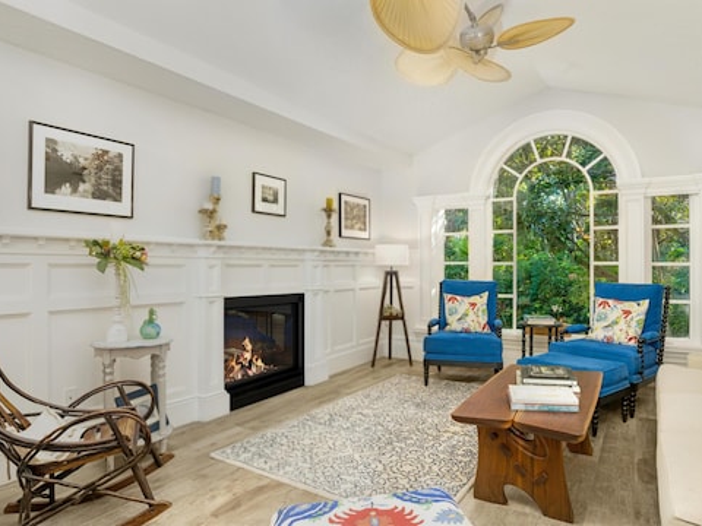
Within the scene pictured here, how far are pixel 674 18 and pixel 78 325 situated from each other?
4.21 meters

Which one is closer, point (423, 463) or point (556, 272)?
point (423, 463)

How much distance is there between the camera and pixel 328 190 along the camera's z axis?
5.01 m

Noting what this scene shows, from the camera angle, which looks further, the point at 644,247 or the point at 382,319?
the point at 382,319

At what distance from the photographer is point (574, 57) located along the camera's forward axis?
12.5 ft

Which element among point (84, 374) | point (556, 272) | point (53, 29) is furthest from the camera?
point (556, 272)

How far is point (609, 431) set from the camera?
9.87 ft

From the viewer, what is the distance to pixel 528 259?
4.99m

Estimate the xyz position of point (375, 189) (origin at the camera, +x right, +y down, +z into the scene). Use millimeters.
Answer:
(318, -942, 5754)

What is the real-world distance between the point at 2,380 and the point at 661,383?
3.69 meters

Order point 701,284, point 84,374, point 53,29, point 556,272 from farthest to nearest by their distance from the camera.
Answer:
point 556,272, point 701,284, point 84,374, point 53,29

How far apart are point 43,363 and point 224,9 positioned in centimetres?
233

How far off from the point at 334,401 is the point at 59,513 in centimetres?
205

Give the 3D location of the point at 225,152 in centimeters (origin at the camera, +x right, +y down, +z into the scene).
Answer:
(-103, -92, 385)

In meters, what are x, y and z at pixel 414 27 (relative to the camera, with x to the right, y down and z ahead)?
(0.31, -1.14, 2.17)

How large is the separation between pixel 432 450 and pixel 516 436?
2.52ft

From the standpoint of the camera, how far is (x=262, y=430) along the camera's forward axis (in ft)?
10.6

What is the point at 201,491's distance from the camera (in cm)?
239

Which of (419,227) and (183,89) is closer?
(183,89)

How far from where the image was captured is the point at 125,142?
3173 mm

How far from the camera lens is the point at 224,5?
2764mm

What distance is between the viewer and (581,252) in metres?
4.71

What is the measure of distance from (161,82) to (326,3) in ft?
3.97
